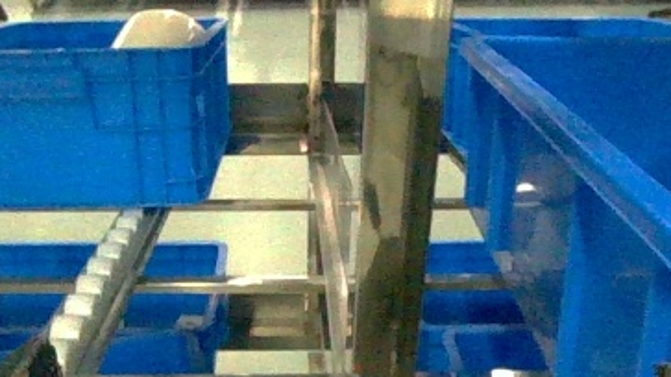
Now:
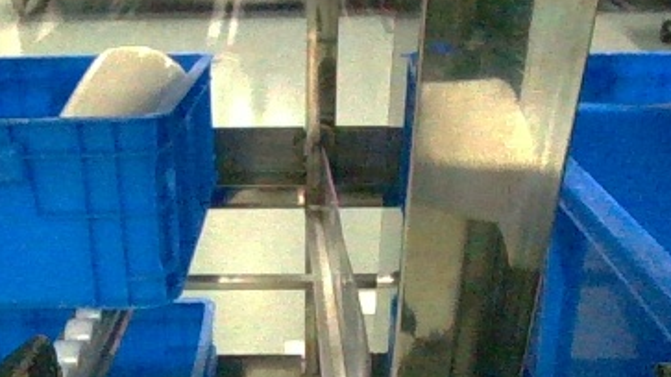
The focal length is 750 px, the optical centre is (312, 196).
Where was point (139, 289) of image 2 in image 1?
[175, 189]
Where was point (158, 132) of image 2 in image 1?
[191, 60]
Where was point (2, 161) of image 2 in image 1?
[68, 83]
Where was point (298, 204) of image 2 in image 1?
[301, 151]
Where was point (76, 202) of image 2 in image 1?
[126, 117]
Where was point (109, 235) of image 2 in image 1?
[152, 145]
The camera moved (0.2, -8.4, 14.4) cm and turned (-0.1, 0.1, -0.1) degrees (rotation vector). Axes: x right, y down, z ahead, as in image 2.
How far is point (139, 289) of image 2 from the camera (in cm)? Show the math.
Same point in image 1: (175, 189)
Lens distortion: small
Corrected for the turn = (175, 189) rotated by (0.1, -0.1, 0.1) degrees = (174, 187)
Shift in y = 187 - 289 = -102 px
Pixels from centre = 187 - 196 = -9 px
Depth = (focal length * move down - pixels from centre * move ahead) / shift = (750 * (-8.4) - (-9) * 14.4) / (-102) = (-6300 - (-129.6)) / (-102) = -6170.4 / (-102) = 60.5 cm
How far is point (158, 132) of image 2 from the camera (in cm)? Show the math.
Same point in image 1: (191, 60)
Lens distortion: small
Corrected for the turn = (191, 60) rotated by (0.1, -0.1, 0.1) degrees = (190, 58)
Shift in y = 58 - 132 = -74 px
Pixels from centre = 58 - 196 = -138 px
Depth = (focal length * move down - pixels from centre * move ahead) / shift = (750 * (-8.4) - (-138) * 14.4) / (-74) = (-6300 - (-1987.2)) / (-74) = -4312.8 / (-74) = 58.3 cm
